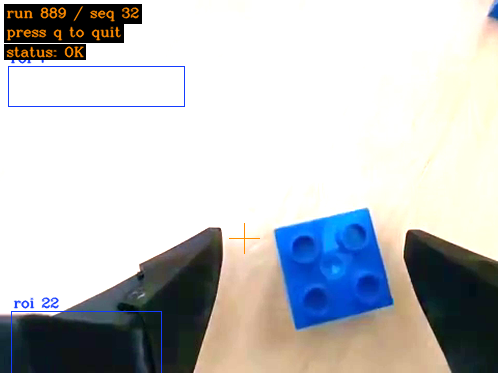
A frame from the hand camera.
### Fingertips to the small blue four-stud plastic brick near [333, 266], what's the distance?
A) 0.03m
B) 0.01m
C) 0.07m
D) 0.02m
B) 0.01m

